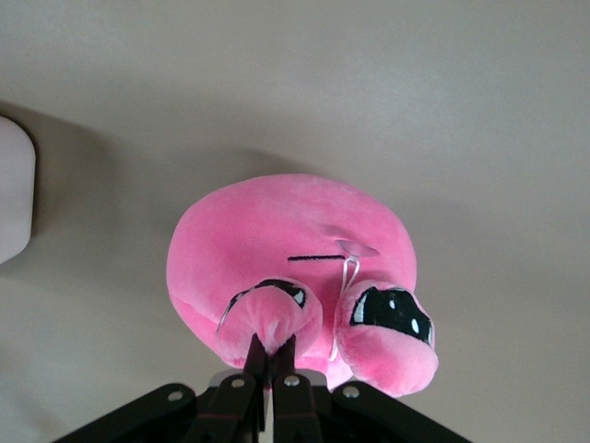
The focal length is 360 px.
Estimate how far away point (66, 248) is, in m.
0.513
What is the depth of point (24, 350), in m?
0.575
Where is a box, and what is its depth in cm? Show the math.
Pixel: (14, 194)
Edges: (18, 125), (18, 254)
Size in the image = 254 - 125 = 129 px
Physical size ≈ 17.0 cm
Distance = focal length × physical size / size in the image = 360 × 17.0 / 129 = 47.4 cm
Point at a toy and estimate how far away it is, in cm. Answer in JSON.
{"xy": [277, 239], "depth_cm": 22.9}
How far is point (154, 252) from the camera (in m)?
0.504
